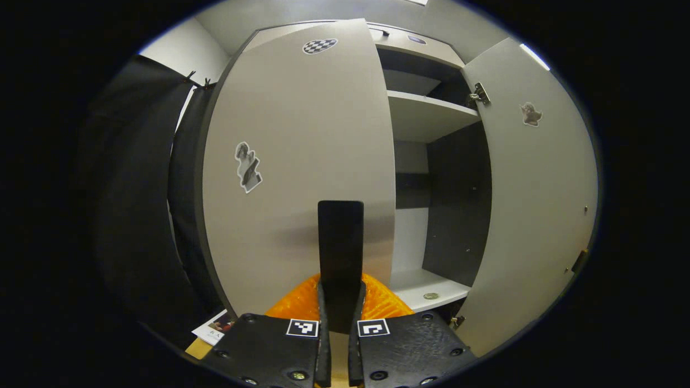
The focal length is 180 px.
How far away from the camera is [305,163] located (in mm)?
193

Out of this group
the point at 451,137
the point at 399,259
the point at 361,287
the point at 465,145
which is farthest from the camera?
the point at 399,259

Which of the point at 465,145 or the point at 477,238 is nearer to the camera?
the point at 477,238

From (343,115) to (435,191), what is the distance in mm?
406

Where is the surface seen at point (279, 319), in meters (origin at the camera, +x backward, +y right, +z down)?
(-0.061, -0.032, 0.069)

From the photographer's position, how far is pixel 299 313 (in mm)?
76

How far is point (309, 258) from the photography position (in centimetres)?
19.5

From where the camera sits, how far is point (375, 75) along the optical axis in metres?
0.20

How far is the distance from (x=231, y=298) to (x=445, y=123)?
0.54 m

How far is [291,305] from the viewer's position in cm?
8.3

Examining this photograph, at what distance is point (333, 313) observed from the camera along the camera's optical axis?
10.2 centimetres

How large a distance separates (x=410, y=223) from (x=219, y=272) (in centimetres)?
52.1

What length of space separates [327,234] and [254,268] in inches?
6.12

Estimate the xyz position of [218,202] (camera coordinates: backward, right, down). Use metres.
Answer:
(-0.182, -0.158, 0.011)

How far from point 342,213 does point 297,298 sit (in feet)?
0.23

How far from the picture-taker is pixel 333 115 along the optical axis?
0.20 meters

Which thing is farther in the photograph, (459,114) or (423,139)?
(423,139)

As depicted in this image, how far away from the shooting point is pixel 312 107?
0.625 ft

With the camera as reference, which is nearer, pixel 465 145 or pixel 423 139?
pixel 465 145

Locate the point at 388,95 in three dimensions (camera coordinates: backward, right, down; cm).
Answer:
(-21.5, 6.4, -16.1)

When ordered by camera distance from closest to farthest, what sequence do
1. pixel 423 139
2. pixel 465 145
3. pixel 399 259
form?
pixel 465 145, pixel 423 139, pixel 399 259

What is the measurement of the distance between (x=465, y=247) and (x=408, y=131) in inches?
13.61

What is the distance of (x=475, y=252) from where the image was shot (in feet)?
0.96
